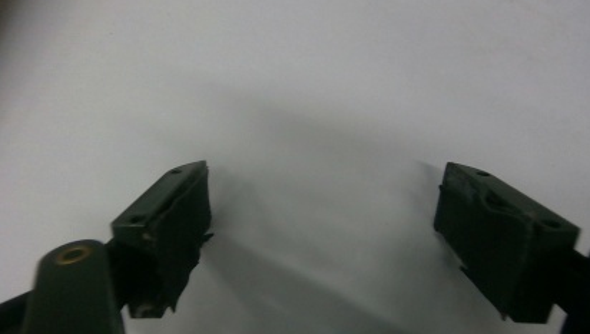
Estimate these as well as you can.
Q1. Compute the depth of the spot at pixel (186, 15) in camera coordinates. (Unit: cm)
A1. The depth is 15.6cm.

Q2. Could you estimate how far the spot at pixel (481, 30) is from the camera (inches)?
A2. Approximately 5.7in.

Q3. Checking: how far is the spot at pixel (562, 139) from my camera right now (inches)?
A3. The camera is 5.0in from the spot at pixel (562, 139).

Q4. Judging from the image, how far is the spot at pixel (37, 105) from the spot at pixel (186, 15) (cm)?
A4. My estimate is 8.2cm.

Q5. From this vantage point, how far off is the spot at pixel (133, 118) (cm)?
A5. The spot at pixel (133, 118) sits about 13.8cm away.

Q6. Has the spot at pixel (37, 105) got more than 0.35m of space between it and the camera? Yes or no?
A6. No.

